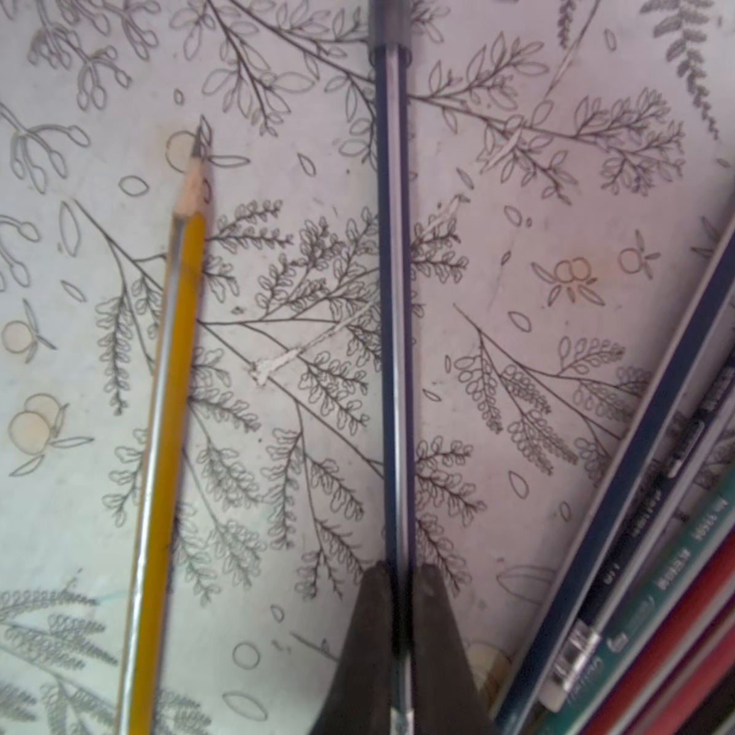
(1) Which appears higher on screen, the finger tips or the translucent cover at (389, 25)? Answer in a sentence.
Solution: In the shot, the translucent cover at (389, 25) appears higher than the finger tips.
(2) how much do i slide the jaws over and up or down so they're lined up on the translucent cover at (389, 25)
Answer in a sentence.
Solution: The horizontal and vertical correction to target the translucent cover at (389, 25) is 0.1 in to the left and 4.3 in up.
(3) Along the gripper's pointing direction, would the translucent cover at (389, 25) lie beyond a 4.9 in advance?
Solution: No
